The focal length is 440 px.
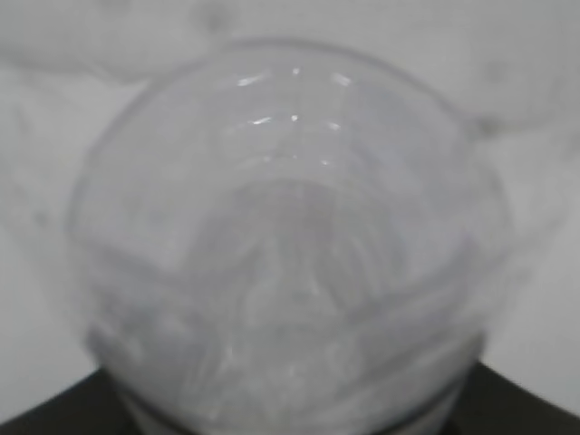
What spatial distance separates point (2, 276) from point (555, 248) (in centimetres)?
28.5

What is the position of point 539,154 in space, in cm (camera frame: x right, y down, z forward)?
(16.2, -3.0, 29.3)

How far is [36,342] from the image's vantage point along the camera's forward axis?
19.6cm

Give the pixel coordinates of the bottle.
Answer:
[290,246]

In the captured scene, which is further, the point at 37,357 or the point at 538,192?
the point at 538,192

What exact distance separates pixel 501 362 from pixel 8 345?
21.2 centimetres

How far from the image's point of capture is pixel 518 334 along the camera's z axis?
0.20 meters

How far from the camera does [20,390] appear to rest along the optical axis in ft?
0.59

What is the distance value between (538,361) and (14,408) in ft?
0.70

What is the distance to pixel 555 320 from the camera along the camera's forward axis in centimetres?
20.6

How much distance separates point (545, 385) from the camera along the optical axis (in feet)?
0.60

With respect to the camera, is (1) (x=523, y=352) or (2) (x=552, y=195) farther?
(2) (x=552, y=195)

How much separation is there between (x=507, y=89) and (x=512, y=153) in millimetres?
52

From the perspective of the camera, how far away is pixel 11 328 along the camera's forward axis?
0.20 metres

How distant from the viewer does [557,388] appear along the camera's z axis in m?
0.18

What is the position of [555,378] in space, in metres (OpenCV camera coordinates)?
(0.109, 0.073, 0.185)

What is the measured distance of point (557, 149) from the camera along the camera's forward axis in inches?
11.83
